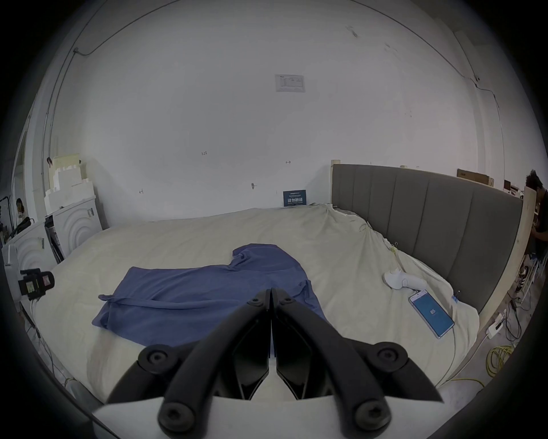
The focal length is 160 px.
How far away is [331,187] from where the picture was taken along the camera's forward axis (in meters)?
1.135

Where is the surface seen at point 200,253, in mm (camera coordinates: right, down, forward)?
(-295, 136, 600)

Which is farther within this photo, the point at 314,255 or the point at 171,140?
the point at 171,140

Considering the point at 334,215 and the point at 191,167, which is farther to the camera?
the point at 191,167

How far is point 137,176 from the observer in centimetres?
102.0

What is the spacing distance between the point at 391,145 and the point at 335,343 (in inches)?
67.14

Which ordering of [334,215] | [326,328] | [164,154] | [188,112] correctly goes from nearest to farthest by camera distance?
[326,328], [334,215], [188,112], [164,154]

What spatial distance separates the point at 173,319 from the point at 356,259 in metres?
0.561

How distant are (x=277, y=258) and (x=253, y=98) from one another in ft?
3.632

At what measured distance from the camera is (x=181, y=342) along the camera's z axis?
24.7 cm

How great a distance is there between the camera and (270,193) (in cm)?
120.0

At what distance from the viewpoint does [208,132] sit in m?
1.006

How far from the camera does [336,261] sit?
0.490 metres

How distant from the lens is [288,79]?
0.925 meters

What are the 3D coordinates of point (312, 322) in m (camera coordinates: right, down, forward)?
(0.018, 0.048, 0.065)

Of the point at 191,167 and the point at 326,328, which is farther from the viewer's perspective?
the point at 191,167

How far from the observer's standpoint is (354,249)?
1.742 ft

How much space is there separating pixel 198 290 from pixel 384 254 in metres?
0.605

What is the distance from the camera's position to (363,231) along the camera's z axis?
645 mm

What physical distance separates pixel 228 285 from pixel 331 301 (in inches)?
11.00

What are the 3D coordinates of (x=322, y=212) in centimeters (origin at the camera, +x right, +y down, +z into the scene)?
(28.9, -4.7, 95.3)

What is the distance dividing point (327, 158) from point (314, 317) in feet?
4.161

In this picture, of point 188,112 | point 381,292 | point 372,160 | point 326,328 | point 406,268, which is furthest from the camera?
point 372,160
